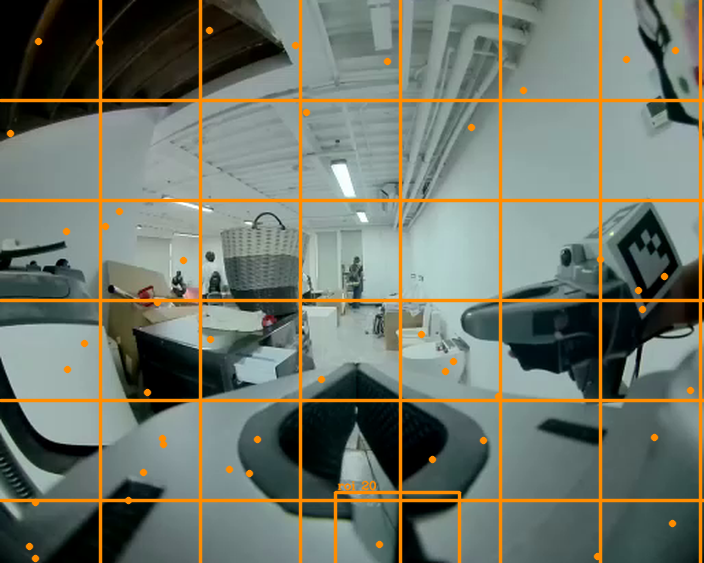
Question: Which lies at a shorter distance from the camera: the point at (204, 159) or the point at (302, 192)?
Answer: the point at (204, 159)

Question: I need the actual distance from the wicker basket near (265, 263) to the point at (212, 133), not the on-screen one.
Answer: ~2.22 m

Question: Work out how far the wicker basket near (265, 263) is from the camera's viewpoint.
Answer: ~0.86 m

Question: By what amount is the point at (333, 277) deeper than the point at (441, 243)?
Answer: ~2.21 m

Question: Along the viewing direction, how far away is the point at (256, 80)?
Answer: ~0.95 m

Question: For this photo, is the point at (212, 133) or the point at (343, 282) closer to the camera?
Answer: the point at (212, 133)

